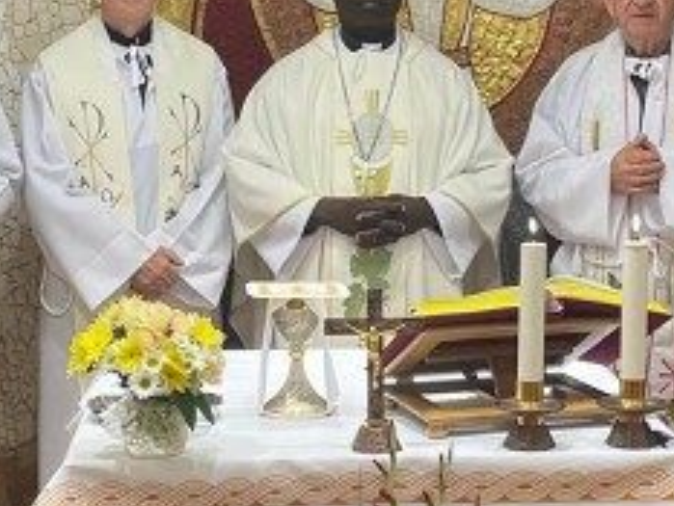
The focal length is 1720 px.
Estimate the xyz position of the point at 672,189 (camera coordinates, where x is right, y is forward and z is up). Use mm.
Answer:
(1019, 5189, 193)

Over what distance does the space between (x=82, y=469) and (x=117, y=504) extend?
0.10 metres

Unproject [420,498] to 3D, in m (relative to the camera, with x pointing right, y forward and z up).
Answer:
(0.15, 3.04, -0.43)

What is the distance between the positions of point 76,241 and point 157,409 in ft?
7.53

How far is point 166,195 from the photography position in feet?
17.7

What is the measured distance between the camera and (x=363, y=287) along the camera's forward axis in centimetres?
365

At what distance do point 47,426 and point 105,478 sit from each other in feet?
8.11

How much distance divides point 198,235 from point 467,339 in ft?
7.13

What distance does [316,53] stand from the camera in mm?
5524

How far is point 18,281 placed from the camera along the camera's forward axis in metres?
5.88

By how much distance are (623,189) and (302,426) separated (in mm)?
2184

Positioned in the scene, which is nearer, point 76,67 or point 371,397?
point 371,397

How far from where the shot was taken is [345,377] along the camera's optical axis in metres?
3.78

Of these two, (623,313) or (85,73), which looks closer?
(623,313)

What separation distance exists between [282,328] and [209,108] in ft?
7.07

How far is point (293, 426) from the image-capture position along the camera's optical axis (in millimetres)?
3280

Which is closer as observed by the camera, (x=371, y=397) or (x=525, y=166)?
(x=371, y=397)

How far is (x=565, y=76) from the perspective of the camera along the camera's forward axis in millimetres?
5580

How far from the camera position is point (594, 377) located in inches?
145

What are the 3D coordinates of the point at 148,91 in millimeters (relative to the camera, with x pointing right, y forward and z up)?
(-588, 5427, 508)

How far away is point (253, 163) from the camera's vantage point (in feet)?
17.5
